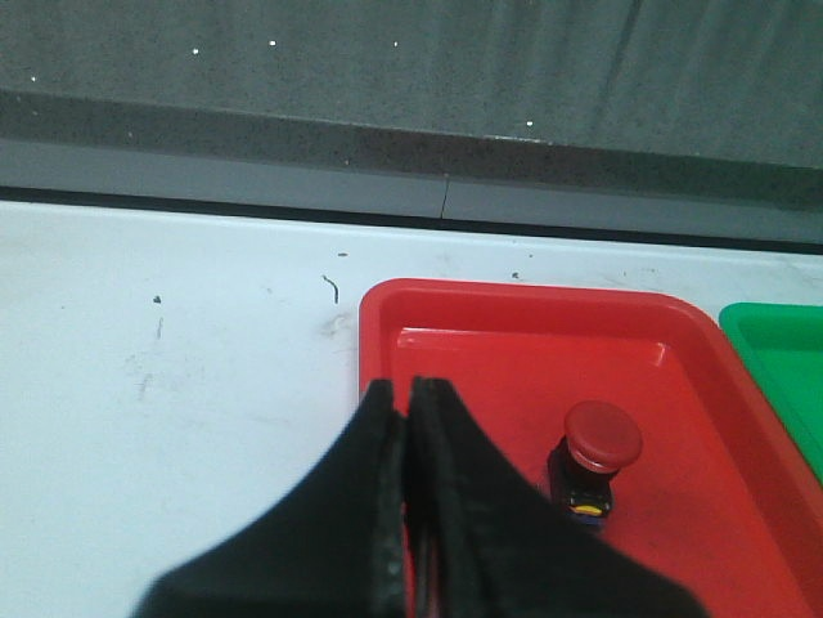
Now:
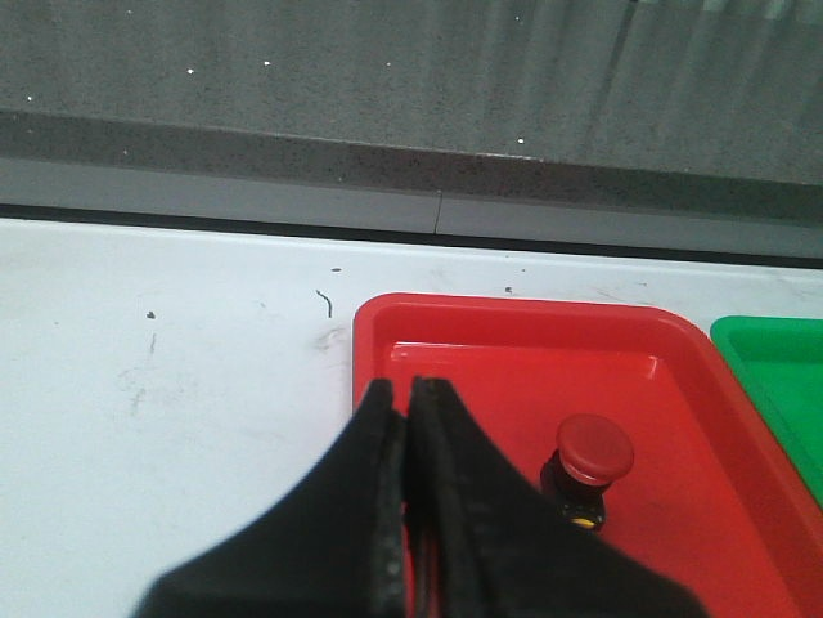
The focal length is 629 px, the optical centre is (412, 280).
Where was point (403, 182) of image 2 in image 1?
[410, 165]
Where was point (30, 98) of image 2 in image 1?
[34, 78]
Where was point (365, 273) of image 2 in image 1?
[372, 258]
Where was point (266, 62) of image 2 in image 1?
[272, 42]
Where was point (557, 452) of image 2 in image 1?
[565, 439]
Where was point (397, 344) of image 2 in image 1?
[404, 330]
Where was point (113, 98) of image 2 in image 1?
[117, 79]
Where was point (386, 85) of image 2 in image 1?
[393, 66]
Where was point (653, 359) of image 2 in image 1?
[661, 347]
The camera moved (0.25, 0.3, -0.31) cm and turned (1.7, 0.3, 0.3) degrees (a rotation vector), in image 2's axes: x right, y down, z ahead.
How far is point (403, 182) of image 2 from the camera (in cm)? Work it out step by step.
Match in image 1: (410, 165)
Lens distortion: small
Without the rotation = (410, 165) rotated by (-1.7, -0.3, -0.3) degrees = (406, 184)
Shift in x = 406 - 403 = 3 px, too small to triangulate
Depth by eye ≈ 53.6 cm
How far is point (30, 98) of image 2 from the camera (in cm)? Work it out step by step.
Match in image 1: (34, 78)
Lens distortion: small
Without the rotation = (34, 78) rotated by (-1.7, -0.3, -0.3) degrees = (32, 100)
Shift in x = 32 - 30 = 2 px, too small to triangulate
Depth by eye ≈ 49.6 cm
